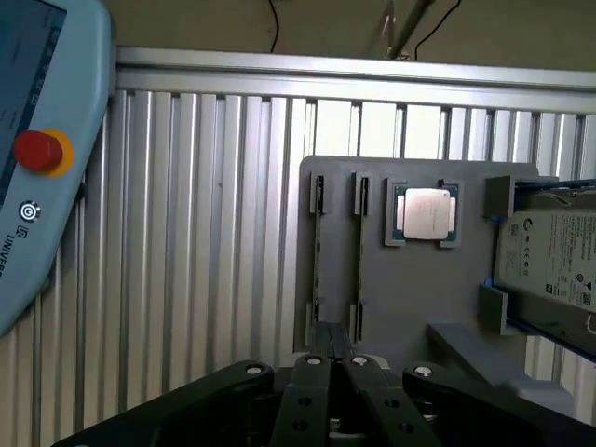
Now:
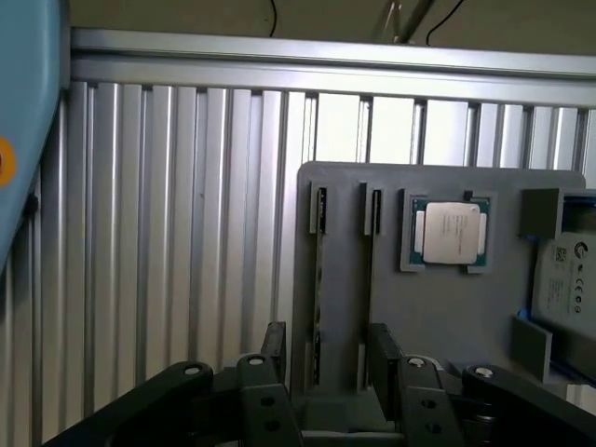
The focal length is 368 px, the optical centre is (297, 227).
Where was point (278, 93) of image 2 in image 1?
[284, 99]
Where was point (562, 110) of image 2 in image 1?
[518, 113]
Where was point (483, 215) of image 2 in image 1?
[453, 199]
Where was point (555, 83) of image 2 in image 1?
[513, 91]
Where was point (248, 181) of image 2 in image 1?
[259, 172]
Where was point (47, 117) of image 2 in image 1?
[98, 119]
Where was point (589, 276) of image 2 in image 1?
[533, 244]
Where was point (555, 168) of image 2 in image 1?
[514, 160]
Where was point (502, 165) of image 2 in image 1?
[470, 158]
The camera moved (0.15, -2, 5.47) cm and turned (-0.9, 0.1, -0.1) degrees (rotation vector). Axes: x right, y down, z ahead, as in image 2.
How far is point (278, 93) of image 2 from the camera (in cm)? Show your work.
Same point in image 1: (284, 99)
Lens distortion: small
Corrected for the turn = (284, 99) rotated by (0.9, -0.1, 0.1) degrees = (284, 92)
Parallax in x = 284 - 278 = 6 px, too small to triangulate
Depth: about 26.5 cm
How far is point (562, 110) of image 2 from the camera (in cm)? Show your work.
Same point in image 1: (518, 113)
Lens distortion: small
Corrected for the turn = (518, 113) rotated by (0.9, -0.1, 0.1) degrees = (518, 107)
Parallax in x = 518 - 562 = -44 px
Pixels from centre = 518 - 297 = 221 px
Depth = (focal length * move right - pixels from centre * move ahead) / parallax = (368 * 0.15 - 221 * 5.47) / (-44) = (55.2 - 1208.87) / (-44) = -1153.67 / (-44) = 26.2 cm
